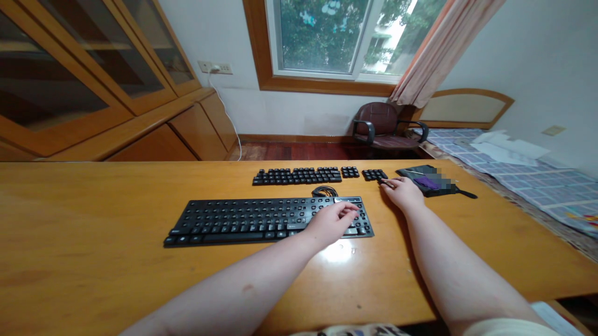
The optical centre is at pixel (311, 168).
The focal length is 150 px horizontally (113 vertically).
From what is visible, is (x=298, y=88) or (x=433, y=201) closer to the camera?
(x=433, y=201)

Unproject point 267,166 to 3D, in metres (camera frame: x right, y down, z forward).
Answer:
(-0.150, -0.007, 0.500)

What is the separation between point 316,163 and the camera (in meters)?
0.531

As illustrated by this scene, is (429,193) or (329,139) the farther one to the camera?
(329,139)

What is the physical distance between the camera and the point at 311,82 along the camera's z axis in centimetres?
136.1

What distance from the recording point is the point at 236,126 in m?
1.637

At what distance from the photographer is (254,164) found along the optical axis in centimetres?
50.7

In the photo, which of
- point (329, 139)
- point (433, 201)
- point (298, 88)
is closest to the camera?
point (433, 201)

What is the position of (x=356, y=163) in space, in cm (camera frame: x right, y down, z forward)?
(17.1, -2.2, 55.4)

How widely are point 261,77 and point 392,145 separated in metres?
1.391

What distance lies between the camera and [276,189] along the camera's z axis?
1.373 feet

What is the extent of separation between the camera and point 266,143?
185.2cm

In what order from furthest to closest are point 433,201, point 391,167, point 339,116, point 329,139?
point 329,139 > point 339,116 > point 391,167 > point 433,201

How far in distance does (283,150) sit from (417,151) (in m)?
1.488

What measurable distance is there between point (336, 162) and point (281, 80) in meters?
1.321

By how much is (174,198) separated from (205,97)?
120.3cm

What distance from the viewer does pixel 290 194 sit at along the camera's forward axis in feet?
1.346

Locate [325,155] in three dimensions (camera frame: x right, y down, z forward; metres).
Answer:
(0.176, -0.198, 1.766)

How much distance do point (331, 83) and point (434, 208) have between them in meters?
1.555

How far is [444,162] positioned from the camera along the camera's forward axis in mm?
605

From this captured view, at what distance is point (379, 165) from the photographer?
0.564 m

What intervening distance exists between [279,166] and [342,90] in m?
1.436
